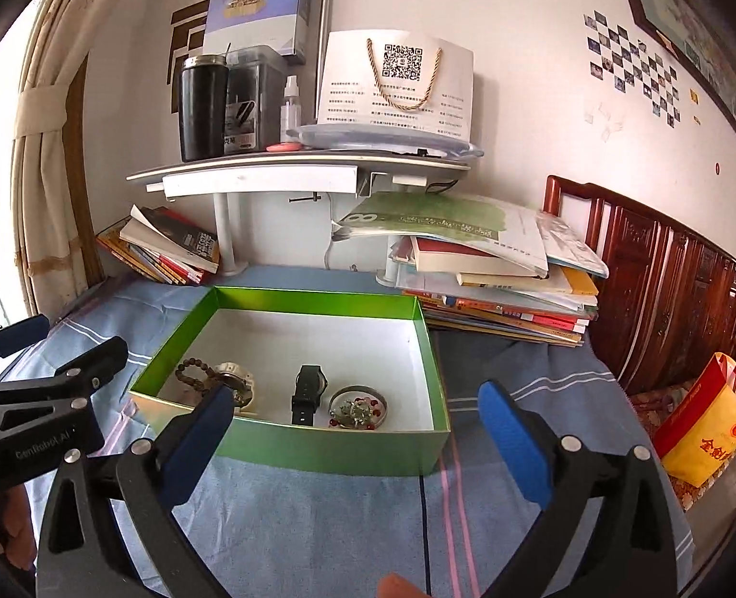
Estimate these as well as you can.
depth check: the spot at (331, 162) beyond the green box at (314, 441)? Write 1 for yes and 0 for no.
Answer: 1
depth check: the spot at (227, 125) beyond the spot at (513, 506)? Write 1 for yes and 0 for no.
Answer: 1
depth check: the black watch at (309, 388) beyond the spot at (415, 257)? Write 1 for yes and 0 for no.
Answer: 0
